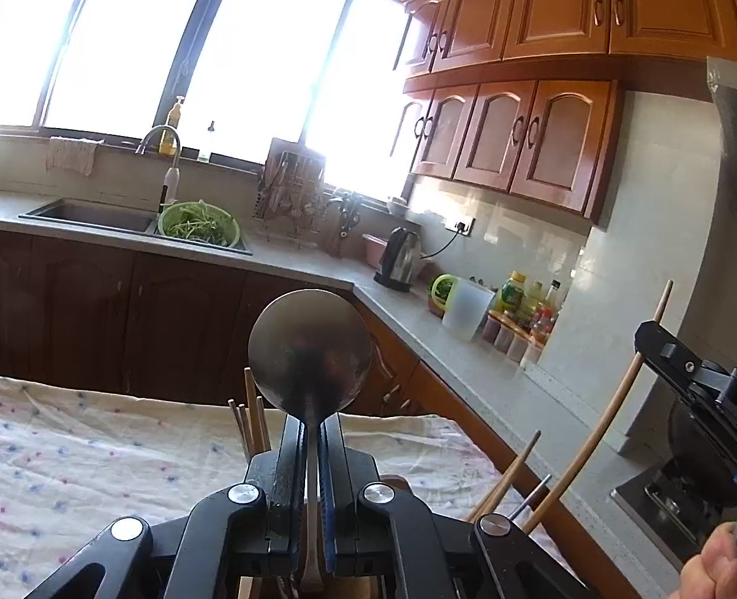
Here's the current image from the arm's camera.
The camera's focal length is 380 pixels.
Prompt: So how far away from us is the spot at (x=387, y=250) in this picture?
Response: ~135.2 cm

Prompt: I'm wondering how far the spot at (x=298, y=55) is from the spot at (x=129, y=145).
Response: ~92.1 cm

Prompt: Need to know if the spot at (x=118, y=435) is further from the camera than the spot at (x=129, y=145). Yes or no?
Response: No

